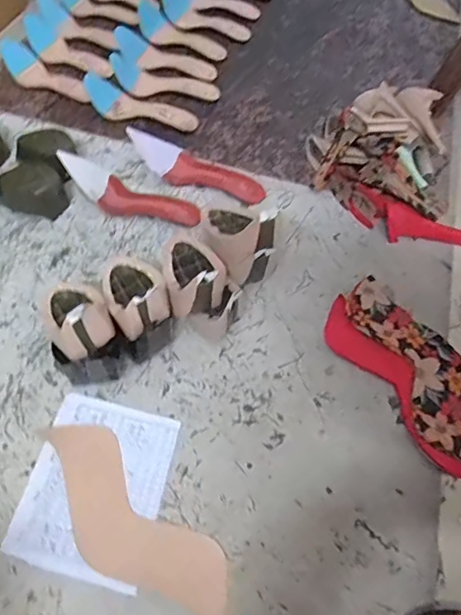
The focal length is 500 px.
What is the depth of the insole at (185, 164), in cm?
82.8
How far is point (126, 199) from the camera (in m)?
0.760
